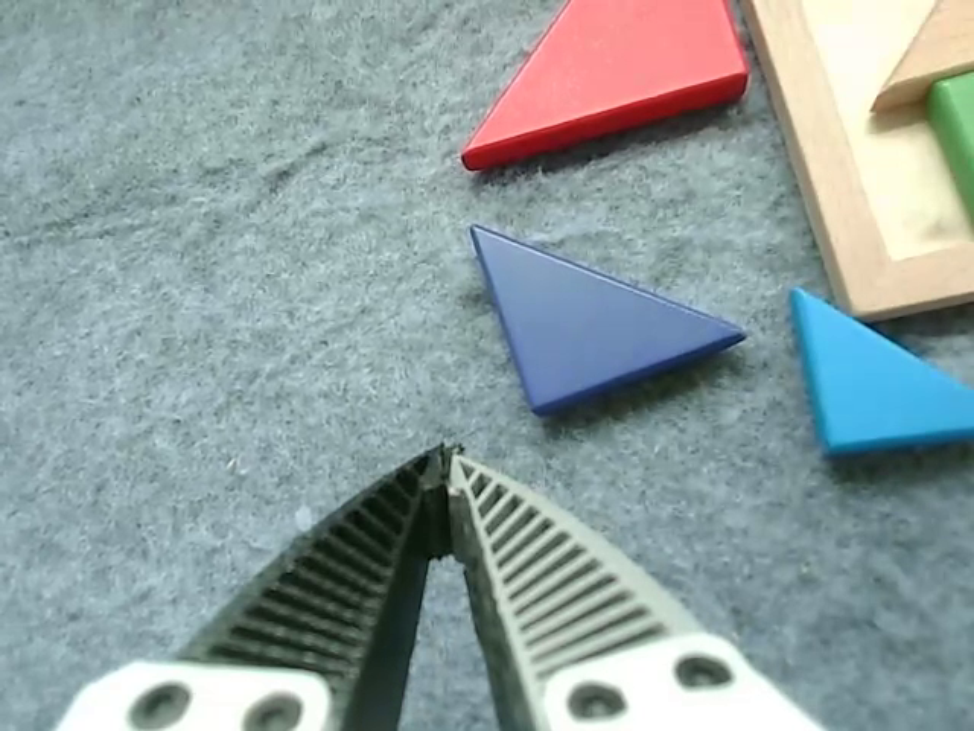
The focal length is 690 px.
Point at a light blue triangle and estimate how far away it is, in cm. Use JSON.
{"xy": [869, 379], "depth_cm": 13.1}
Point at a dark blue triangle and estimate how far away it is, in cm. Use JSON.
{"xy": [595, 328], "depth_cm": 14.6}
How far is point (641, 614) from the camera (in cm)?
8.5
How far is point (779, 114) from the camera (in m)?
0.153
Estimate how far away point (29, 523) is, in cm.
18.5
